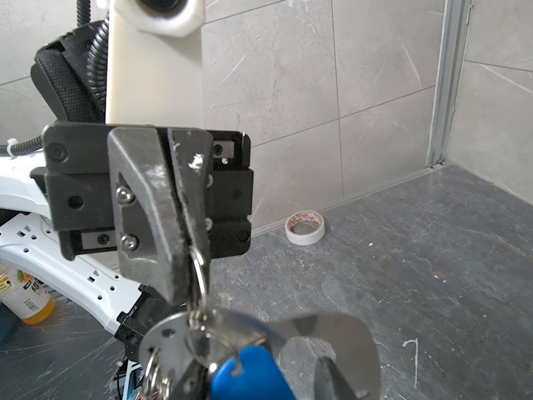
Right now, the blue key at (x=256, y=396) is 1.2 cm from the gripper tips.
